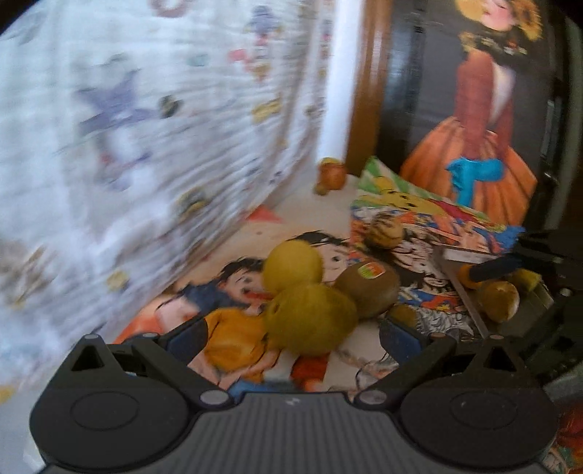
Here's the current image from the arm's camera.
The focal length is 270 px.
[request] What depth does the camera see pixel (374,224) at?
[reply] 34.7 cm
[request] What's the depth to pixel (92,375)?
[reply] 5.6 cm
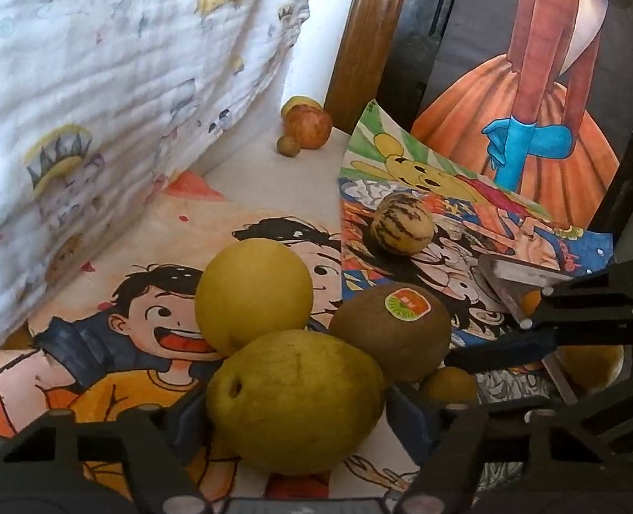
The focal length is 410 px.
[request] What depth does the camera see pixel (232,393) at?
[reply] 12.1 cm
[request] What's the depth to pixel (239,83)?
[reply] 31.0 cm
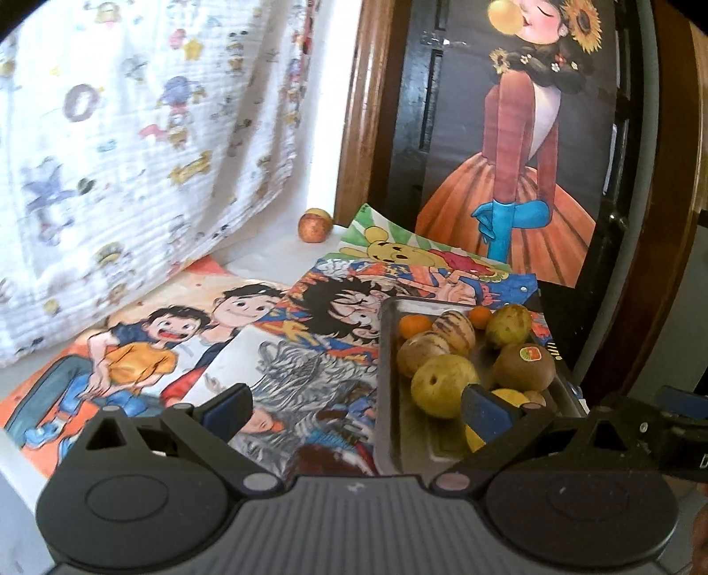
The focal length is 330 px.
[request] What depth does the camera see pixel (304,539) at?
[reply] 4.4 cm
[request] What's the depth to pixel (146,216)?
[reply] 28.2 cm
